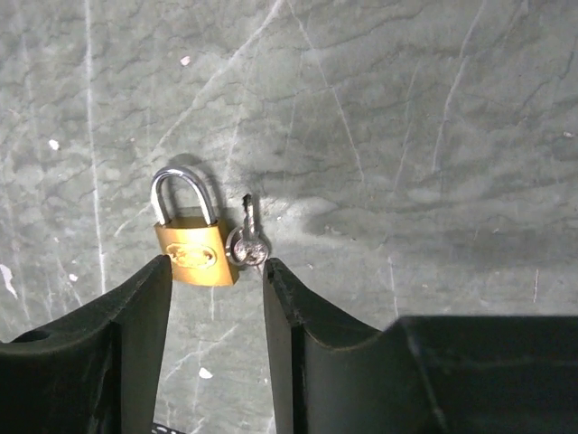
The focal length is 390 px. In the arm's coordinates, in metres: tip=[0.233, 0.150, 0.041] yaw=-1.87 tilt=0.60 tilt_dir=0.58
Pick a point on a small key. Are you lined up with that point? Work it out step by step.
Small key: at (249, 250)
Where the gripper would land if lowered straight down: (252, 228)
Offset right in the image ≈ -0.001 m
Offset up in the image ≈ -0.012 m
Image right, in the arm's axes = (cos(yaw), sin(yaw)) = (cos(-1.87), sin(-1.87)) = (-0.295, -0.956)
Image up, in the arm's axes = (-sin(yaw), cos(yaw)) = (0.956, -0.295)
Move = offset right · image right + offset up · image up = -0.001 · (-0.295, -0.956) + (-0.012) · (0.956, -0.295) = (-0.011, 0.004) m
Target = tip + move = (0.233, 0.150) + (-0.011, 0.004) = (0.222, 0.154) m
Length of the move = √((-0.011)² + 0.004²) = 0.012 m
Lined up (within 0.02 m)? 0.012 < 0.02, so yes
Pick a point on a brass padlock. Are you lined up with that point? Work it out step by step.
Brass padlock: at (191, 239)
Where the gripper would land if lowered straight down: (252, 228)
Offset right in the image ≈ -0.026 m
Offset up in the image ≈ -0.007 m
Image right, in the arm's axes = (cos(yaw), sin(yaw)) = (cos(-1.87), sin(-1.87)) = (-0.295, -0.956)
Image up, in the arm's axes = (-sin(yaw), cos(yaw)) = (0.956, -0.295)
Move = offset right · image right + offset up · image up = -0.026 · (-0.295, -0.956) + (-0.007) · (0.956, -0.295) = (0.001, 0.027) m
Target = tip + move = (0.233, 0.150) + (0.001, 0.027) = (0.234, 0.177) m
Length of the move = √(0.001² + 0.027²) = 0.027 m
Lined up (within 0.02 m)? 0.027 ≥ 0.02, so no
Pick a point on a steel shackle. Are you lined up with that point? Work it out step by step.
Steel shackle: at (172, 171)
Where the gripper would land if lowered straight down: (252, 228)
Offset right in the image ≈ -0.037 m
Offset up in the image ≈ 0.022 m
Image right, in the arm's axes = (cos(yaw), sin(yaw)) = (cos(-1.87), sin(-1.87)) = (-0.295, -0.956)
Image up, in the arm's axes = (-sin(yaw), cos(yaw)) = (0.956, -0.295)
Move = offset right · image right + offset up · image up = -0.037 · (-0.295, -0.956) + 0.022 · (0.956, -0.295) = (0.032, 0.029) m
Target = tip + move = (0.233, 0.150) + (0.032, 0.029) = (0.265, 0.179) m
Length of the move = √(0.032² + 0.029²) = 0.043 m
Lined up (within 0.02 m)? 0.043 ≥ 0.02, so no
